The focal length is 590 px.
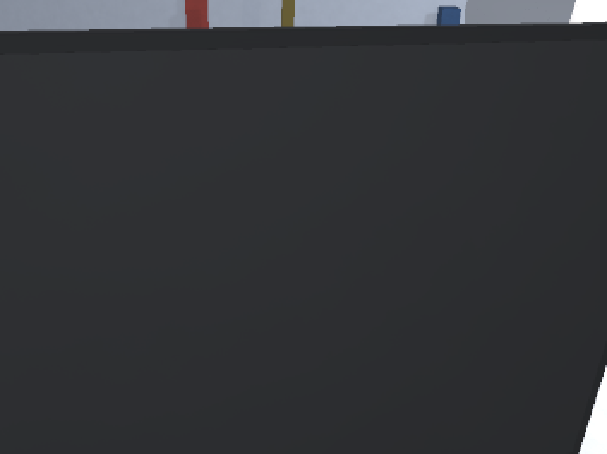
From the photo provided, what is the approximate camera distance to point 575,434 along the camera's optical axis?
528 mm

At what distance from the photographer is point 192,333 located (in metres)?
0.355

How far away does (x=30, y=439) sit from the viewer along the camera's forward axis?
35.6 centimetres

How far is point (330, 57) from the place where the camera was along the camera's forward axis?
0.297 meters

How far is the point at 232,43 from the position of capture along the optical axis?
0.279 m

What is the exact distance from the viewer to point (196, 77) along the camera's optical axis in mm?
281

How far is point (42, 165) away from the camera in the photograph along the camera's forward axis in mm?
280

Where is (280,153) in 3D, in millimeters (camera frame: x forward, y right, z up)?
(315, -13, 41)

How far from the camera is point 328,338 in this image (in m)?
0.389

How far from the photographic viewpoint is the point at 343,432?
43.6 centimetres
